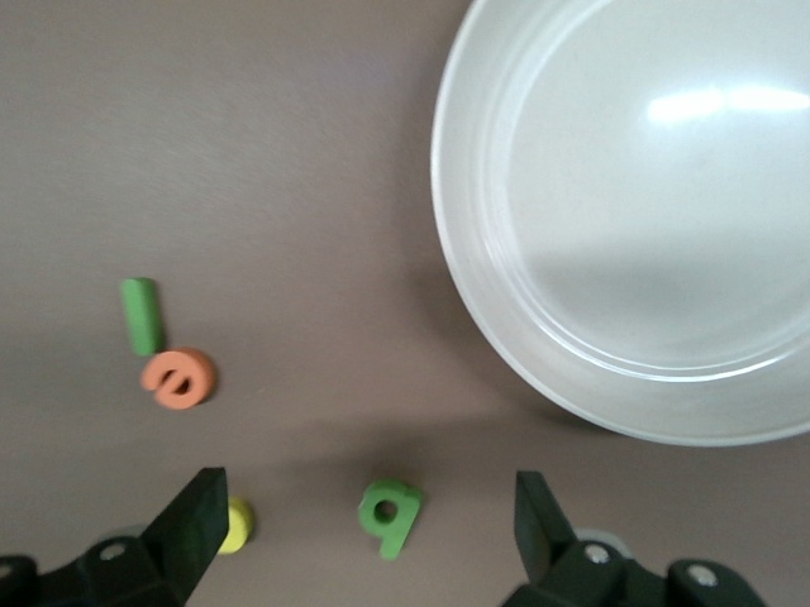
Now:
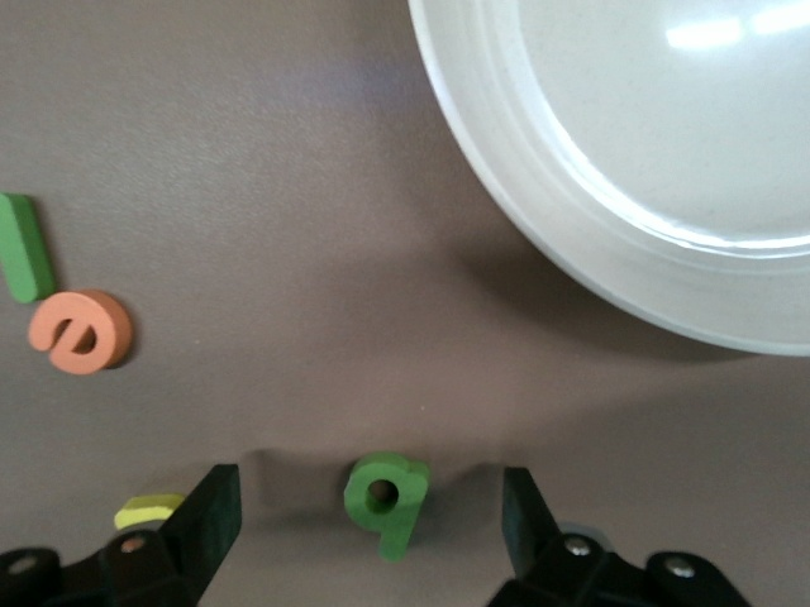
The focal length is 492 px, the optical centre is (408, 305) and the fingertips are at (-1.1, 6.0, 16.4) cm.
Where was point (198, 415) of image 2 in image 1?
[255, 443]
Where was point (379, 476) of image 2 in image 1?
[385, 497]
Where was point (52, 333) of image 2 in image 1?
[159, 379]
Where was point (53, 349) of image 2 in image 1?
[159, 390]
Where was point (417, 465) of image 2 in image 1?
[413, 491]
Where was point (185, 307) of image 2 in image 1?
[255, 366]
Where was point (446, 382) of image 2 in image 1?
[439, 433]
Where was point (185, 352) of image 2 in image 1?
[251, 397]
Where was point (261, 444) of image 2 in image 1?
[298, 467]
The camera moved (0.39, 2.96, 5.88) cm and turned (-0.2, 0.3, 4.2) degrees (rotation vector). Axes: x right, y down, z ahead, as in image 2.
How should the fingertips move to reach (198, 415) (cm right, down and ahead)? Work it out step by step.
Same point in image 1: (255, 443)
Lens distortion: small
With the camera's turn undone = (255, 443) rotated by (0.2, -0.3, -4.2) degrees = (263, 452)
Parallax in x = 263 - 198 = 65 px
Pixels from centre = 263 - 408 = -145 px
Depth = (focal length * move right - pixels from centre * move ahead) / parallax = (492 * 0.39 - (-145) * 5.88) / 65 = (191.88 - (-852.6)) / 65 = 1044.48 / 65 = 16.1 cm
Right of the camera = (x - centre x) * depth / focal length = (198 - 408) * 16.1 / 492 = -6.9 cm
Down from the camera = (y - centre y) * depth / focal length = (415 - 305) * 16.1 / 492 = 3.6 cm
Offset = (right, down, depth) - fingertips = (-6.9, 3.6, 16.1) - (-1.1, 6.0, 16.4) = (-5.8, -2.4, -0.3) cm
Between the fingers? no
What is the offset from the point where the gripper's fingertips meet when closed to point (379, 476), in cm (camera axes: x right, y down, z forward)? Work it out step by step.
Same point in image 1: (385, 497)
Lens distortion: small, but there's too little parallax to triangulate reliably
Estimated depth: about 15.0 cm
Right of the camera = (x - centre x) * depth / focal length = (379 - 408) * 15.0 / 492 = -0.9 cm
Down from the camera = (y - centre y) * depth / focal length = (476 - 305) * 15.0 / 492 = 5.2 cm
Offset = (right, down, depth) - fingertips = (-0.9, 5.2, 15.0) - (-1.1, 6.0, 16.4) = (0.2, -0.8, -1.4) cm
Between the fingers? yes
